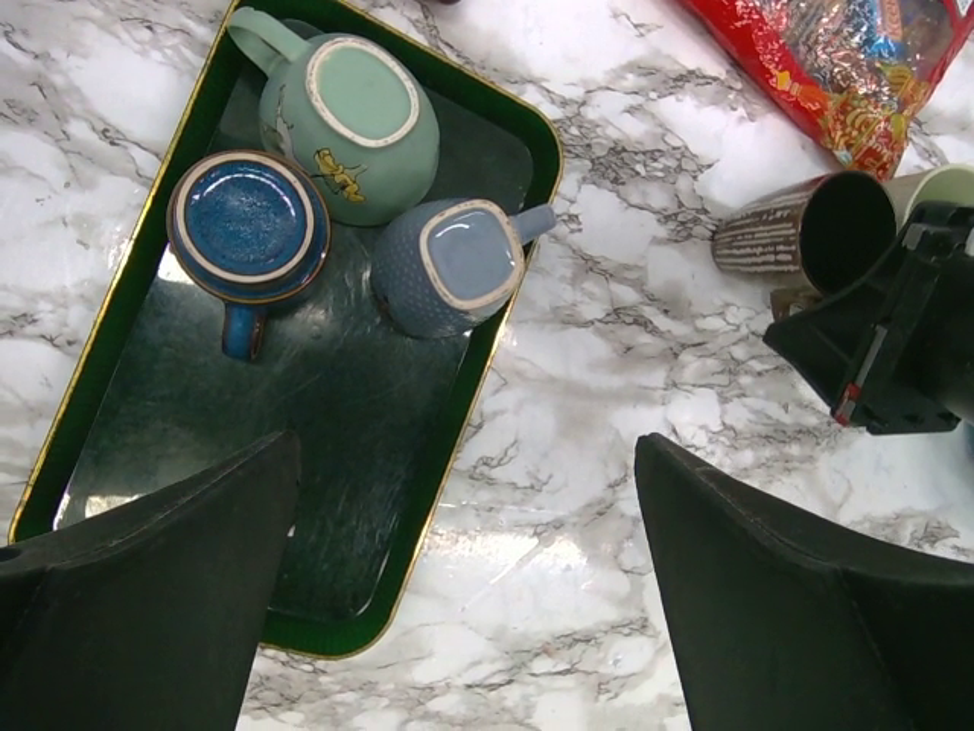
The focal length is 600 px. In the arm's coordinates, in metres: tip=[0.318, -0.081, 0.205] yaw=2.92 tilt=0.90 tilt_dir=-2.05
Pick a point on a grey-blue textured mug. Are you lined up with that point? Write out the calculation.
Grey-blue textured mug: pixel (448, 262)
Where the gripper would land if lowered straight down: (375, 401)
Gap right in the picture ≈ 0.019 m
Gap up in the picture ≈ 0.063 m
Picture right, in the arm's axes = (cos(yaw), sin(yaw)) = (cos(2.92), sin(2.92)) = (-0.976, 0.220)
Picture up, in the arm's axes = (-sin(yaw), cos(yaw)) = (-0.220, -0.976)
Move = gap right * picture right + gap up * picture up = 0.019 * (-0.976, 0.220) + 0.063 * (-0.220, -0.976) = (-0.032, -0.057) m
Goal = tip + move = (0.318, -0.081) + (-0.032, -0.057) = (0.286, -0.138) m
Distance to move = sqrt((-0.032)^2 + (-0.057)^2) = 0.065 m
Lined up (within 0.02 m)? 0.065 >= 0.02, so no
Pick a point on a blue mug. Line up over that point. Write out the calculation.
Blue mug: pixel (248, 227)
Where the gripper would land if lowered straight down: (375, 401)
Gap right in the picture ≈ -0.058 m
Gap up in the picture ≈ 0.073 m
Picture right, in the arm's axes = (cos(yaw), sin(yaw)) = (cos(2.92), sin(2.92)) = (-0.976, 0.220)
Picture up, in the arm's axes = (-sin(yaw), cos(yaw)) = (-0.220, -0.976)
Move = gap right * picture right + gap up * picture up = -0.058 * (-0.976, 0.220) + 0.073 * (-0.220, -0.976) = (0.041, -0.084) m
Goal = tip + move = (0.318, -0.081) + (0.041, -0.084) = (0.359, -0.165) m
Distance to move = sqrt(0.041^2 + (-0.084)^2) = 0.093 m
Already lined up (within 0.02 m)? 0.093 >= 0.02, so no
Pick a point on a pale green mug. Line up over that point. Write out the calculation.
Pale green mug: pixel (346, 113)
Where the gripper would land if lowered straight down: (375, 401)
Gap right in the picture ≈ -0.021 m
Gap up in the picture ≈ 0.129 m
Picture right, in the arm's axes = (cos(yaw), sin(yaw)) = (cos(2.92), sin(2.92)) = (-0.976, 0.220)
Picture up, in the arm's axes = (-sin(yaw), cos(yaw)) = (-0.220, -0.976)
Move = gap right * picture right + gap up * picture up = -0.021 * (-0.976, 0.220) + 0.129 * (-0.220, -0.976) = (-0.008, -0.131) m
Goal = tip + move = (0.318, -0.081) + (-0.008, -0.131) = (0.310, -0.212) m
Distance to move = sqrt((-0.008)^2 + (-0.131)^2) = 0.131 m
Already lined up (within 0.02 m)? 0.131 >= 0.02, so no
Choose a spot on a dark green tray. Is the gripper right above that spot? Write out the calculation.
Dark green tray: pixel (157, 407)
Where the gripper would land if lowered straight down: (375, 401)
Gap right in the picture ≈ -0.108 m
Gap up in the picture ≈ -0.001 m
Picture right, in the arm's axes = (cos(yaw), sin(yaw)) = (cos(2.92), sin(2.92)) = (-0.976, 0.220)
Picture up, in the arm's axes = (-sin(yaw), cos(yaw)) = (-0.220, -0.976)
Move = gap right * picture right + gap up * picture up = -0.108 * (-0.976, 0.220) + (-0.001) * (-0.220, -0.976) = (0.106, -0.023) m
Goal = tip + move = (0.318, -0.081) + (0.106, -0.023) = (0.424, -0.104) m
Distance to move = sqrt(0.106^2 + (-0.023)^2) = 0.108 m
Lined up (within 0.02 m)? 0.108 >= 0.02, so no
